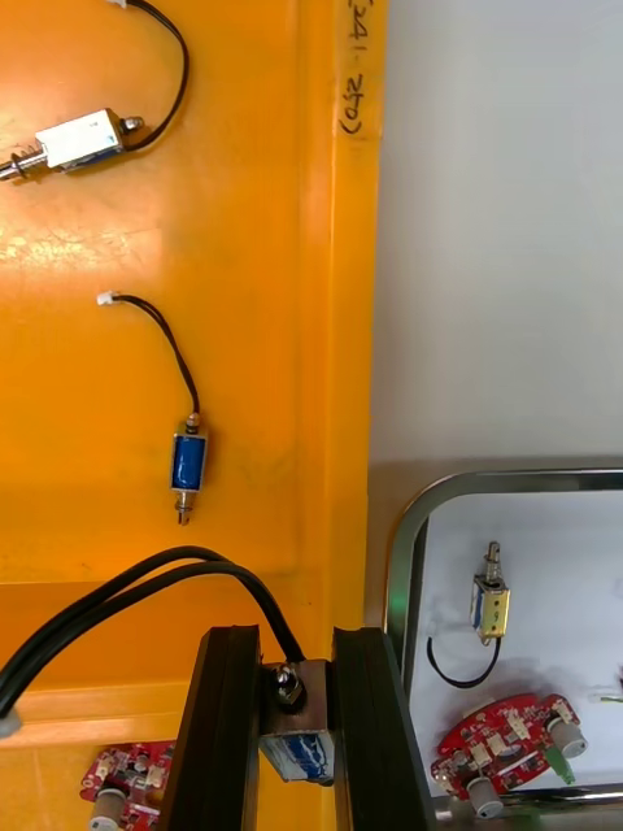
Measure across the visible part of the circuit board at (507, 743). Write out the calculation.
Actual size ≈ 8.9 cm
Endpoints: (437, 782), (572, 708)
Size in pixels = √((572 - 437)² + (782 - 708)²) = 154 px
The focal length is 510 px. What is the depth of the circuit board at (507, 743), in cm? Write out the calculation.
Distance = focal length × actual size / size in pixels = 510 × 8.9 / 154 = 29.5 cm
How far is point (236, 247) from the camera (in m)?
0.224
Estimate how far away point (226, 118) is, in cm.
21.1
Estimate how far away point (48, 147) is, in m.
0.193
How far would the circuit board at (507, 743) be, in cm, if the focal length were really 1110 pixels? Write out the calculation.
Distance = focal length × actual size / size in pixels = 1110 × 8.9 / 154 = 64.1 cm
